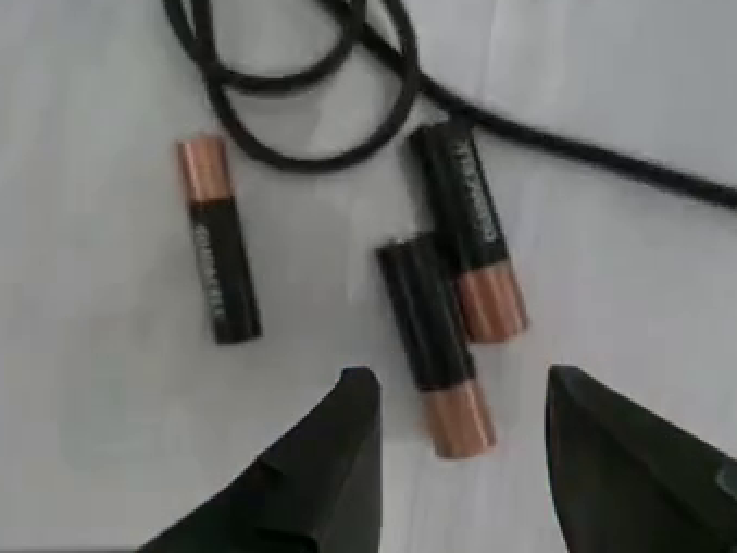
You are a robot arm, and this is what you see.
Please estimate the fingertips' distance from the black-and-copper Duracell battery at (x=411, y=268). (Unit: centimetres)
The gap is 4.8 cm.

